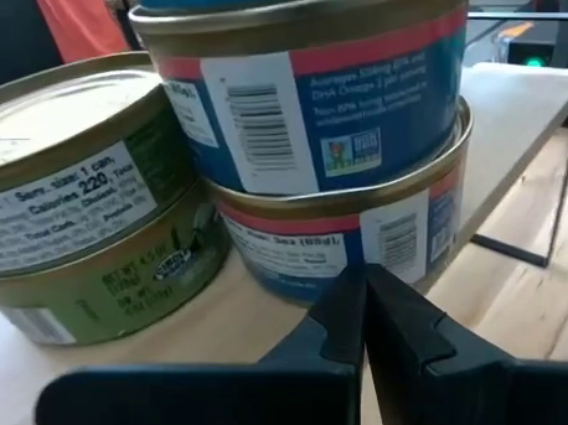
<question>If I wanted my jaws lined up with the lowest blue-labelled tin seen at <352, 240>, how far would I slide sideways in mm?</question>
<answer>Left by 4 millimeters</answer>
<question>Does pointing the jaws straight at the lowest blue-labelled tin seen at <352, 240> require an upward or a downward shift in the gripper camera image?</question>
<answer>Up</answer>
